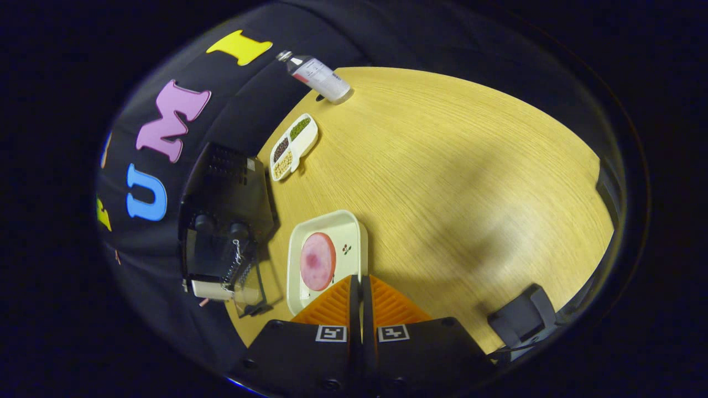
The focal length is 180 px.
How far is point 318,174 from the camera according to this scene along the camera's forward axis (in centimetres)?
29.1

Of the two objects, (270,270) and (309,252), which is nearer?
(309,252)

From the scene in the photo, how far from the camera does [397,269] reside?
17.3 cm

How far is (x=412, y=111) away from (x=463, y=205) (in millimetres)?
163

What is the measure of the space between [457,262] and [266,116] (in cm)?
78.7

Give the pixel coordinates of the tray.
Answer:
(354,229)

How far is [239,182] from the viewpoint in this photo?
29.3cm

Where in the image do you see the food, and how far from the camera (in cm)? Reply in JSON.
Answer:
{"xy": [317, 261], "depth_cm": 20.4}

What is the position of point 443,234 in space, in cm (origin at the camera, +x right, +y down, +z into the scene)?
(7.9, 3.0, 15.6)

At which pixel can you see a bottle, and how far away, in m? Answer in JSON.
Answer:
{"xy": [318, 77], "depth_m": 0.250}

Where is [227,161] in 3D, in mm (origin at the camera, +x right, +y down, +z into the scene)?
(-278, -108, 296)

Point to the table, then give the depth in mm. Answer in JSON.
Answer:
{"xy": [453, 182], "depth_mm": 161}

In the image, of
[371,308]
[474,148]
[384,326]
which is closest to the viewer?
[384,326]

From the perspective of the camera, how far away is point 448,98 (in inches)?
7.15

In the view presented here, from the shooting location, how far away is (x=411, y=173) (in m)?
0.192

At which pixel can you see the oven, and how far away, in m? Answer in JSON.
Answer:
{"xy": [227, 221], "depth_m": 0.238}

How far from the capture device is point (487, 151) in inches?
5.67

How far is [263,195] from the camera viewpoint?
32.9 cm

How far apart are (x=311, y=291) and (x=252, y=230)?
0.571 feet

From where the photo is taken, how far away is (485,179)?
142 millimetres

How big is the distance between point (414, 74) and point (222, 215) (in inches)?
16.76
